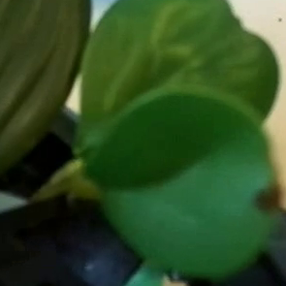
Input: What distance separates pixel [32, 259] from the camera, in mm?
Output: Depth: 107 mm.
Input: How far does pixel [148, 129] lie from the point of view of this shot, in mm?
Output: The camera is 124 mm from pixel [148, 129].
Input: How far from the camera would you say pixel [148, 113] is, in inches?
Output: 4.9 in, roughly.
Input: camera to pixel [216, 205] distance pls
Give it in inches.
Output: Its depth is about 4.6 in.
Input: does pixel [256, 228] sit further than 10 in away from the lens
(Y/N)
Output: N
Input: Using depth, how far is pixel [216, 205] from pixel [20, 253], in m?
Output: About 0.032 m, straight-line.
